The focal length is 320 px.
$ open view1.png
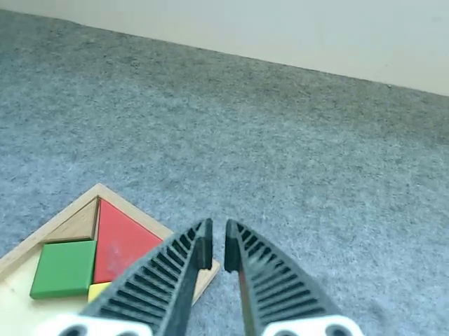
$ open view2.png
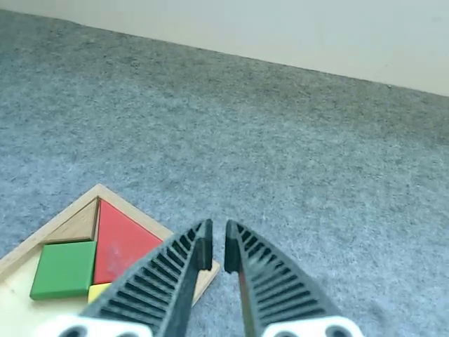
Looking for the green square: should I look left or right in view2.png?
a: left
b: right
a
